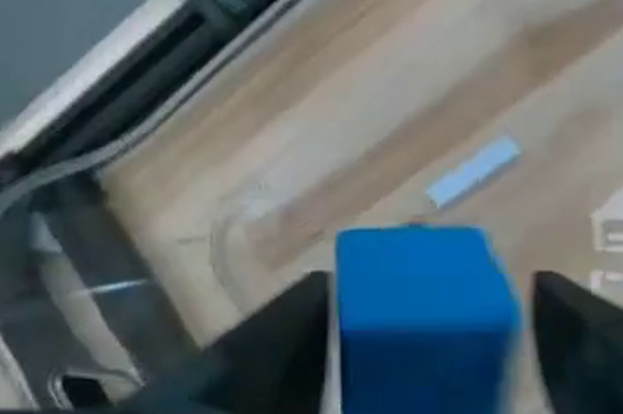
What lateral correction lines the TCP up with the blue block?
=> Left by 3 mm.
